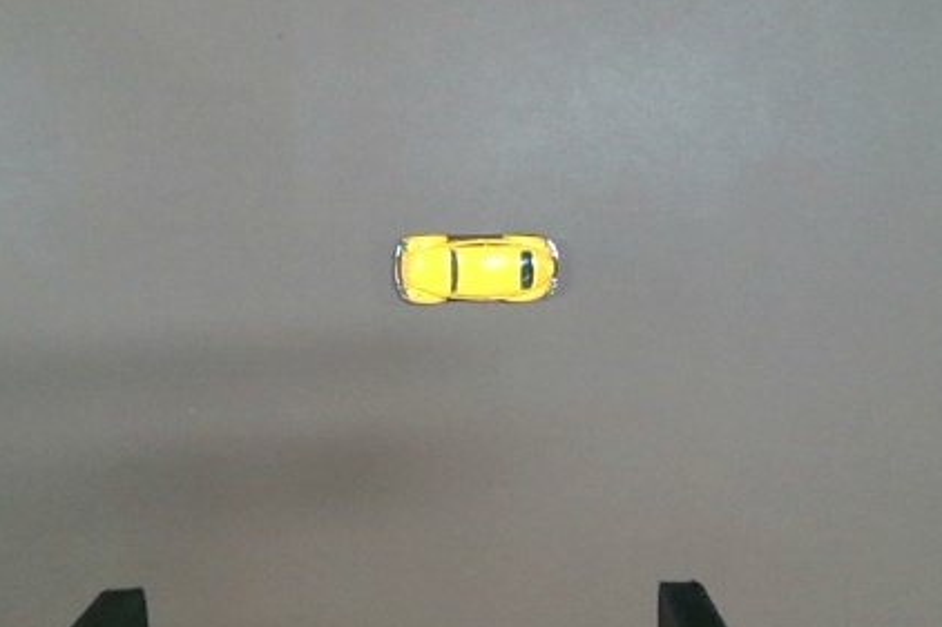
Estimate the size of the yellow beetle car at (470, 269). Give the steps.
Real size ~ 11.0 cm
Edge pixels: (396, 269), (556, 269)
Apparent size = 556 - 396 = 160 px
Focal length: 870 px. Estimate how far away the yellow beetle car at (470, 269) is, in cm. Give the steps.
Distance from the camera = focal length * real size / apparent size = 870 * 11.0 / 160 = 59.8 cm
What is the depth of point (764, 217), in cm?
60.7
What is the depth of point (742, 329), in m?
0.61
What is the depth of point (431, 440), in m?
0.63
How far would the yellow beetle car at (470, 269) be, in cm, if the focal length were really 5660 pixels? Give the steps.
Distance from the camera = focal length * real size / apparent size = 5660 * 11.0 / 160 = 389.1 cm
